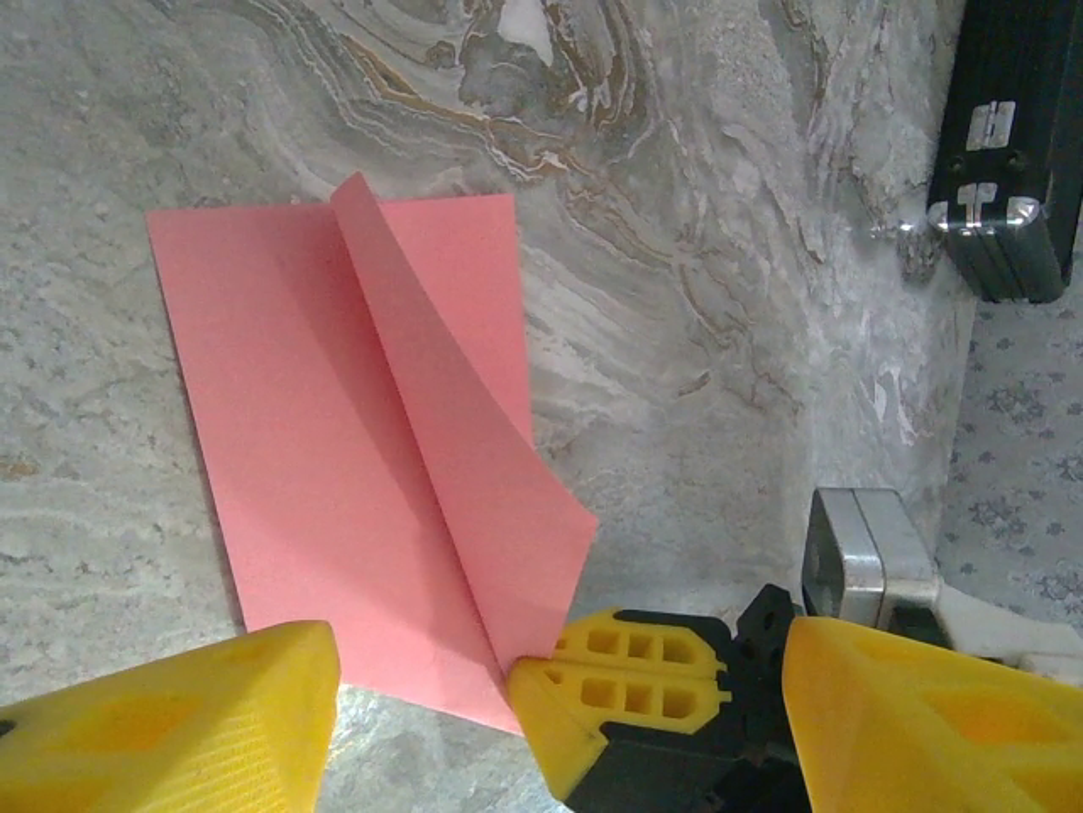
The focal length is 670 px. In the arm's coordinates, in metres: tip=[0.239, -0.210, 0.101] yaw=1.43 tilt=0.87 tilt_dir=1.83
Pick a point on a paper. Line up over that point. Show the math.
Paper: at (351, 346)
Going straight down, the gripper lands at: (281, 525)
Error right in the picture ≈ 0.020 m
Error up in the picture ≈ 0.039 m
Picture right, in the arm's axes = (cos(yaw), sin(yaw)) = (cos(1.43), sin(1.43)) = (0.140, 0.990)
Picture up, in the arm's axes = (-sin(yaw), cos(yaw)) = (-0.990, 0.140)
Move = error right · picture right + error up · picture up = 0.020 · (0.140, 0.990) + 0.039 · (-0.990, 0.140) = (-0.036, 0.025) m
Target = tip + move = (0.239, -0.210) + (-0.036, 0.025) = (0.203, -0.185) m
Length of the move = √((-0.036)² + 0.025²) = 0.044 m
Lined up before moving (within 0.02 m)? 0.044 ≥ 0.02, so no
